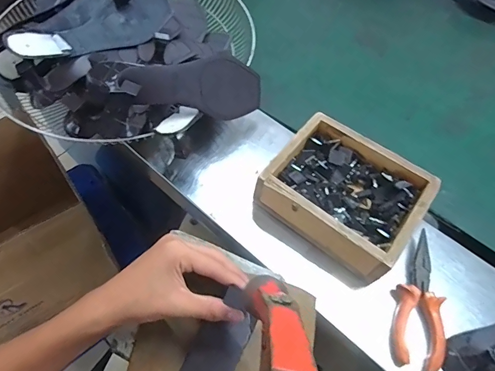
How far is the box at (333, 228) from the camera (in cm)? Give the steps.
Opposite edges: (274, 157), (410, 240)
True span ≈ 20.8 cm
Span in pixels = √((410 - 274)² + (240 - 157)²) = 159 px
Focal length ≈ 370 px
Depth = focal length · true span / span in pixels = 370 · 20.8 / 159 = 48.4 cm
